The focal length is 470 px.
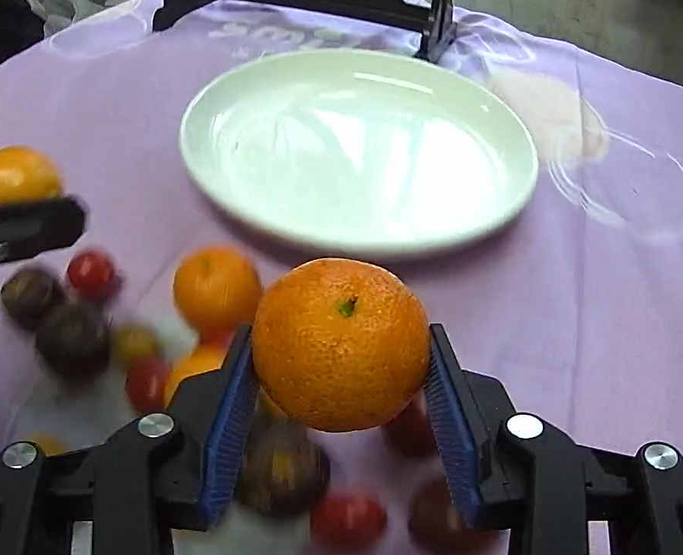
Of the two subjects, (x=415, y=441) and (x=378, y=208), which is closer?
(x=415, y=441)

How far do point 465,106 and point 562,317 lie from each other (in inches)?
8.17

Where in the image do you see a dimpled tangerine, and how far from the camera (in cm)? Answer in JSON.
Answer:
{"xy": [341, 343], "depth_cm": 9.9}

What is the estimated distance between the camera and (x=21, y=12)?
1.209 m

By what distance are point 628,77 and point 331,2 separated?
0.379 meters

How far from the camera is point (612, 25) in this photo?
2.760 ft

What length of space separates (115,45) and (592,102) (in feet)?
1.775

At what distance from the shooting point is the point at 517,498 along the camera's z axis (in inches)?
2.50

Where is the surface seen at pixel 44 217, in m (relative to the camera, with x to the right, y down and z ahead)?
(-0.093, -0.016, 0.125)

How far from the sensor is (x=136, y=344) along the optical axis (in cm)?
21.0

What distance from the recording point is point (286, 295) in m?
0.109

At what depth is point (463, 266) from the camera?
282 millimetres

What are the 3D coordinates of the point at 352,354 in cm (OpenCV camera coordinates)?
(0.2, 1.6, 9.9)

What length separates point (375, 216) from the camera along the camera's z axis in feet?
0.974

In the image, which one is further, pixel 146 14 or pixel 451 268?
pixel 146 14

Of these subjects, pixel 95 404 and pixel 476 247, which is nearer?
pixel 95 404

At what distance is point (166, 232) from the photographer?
0.932 ft

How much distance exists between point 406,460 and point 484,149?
248 mm
